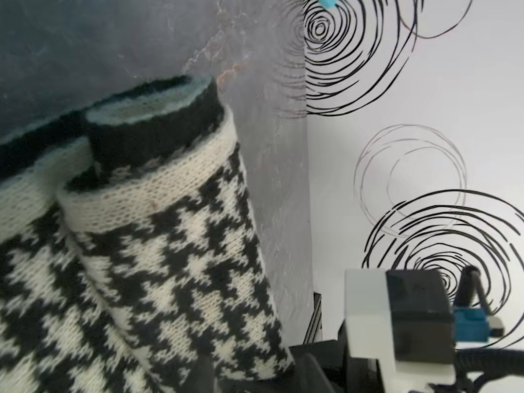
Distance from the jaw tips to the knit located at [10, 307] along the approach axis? roughly 2.1 cm
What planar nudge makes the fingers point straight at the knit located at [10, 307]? 8.4 cm left, 0.0 cm up
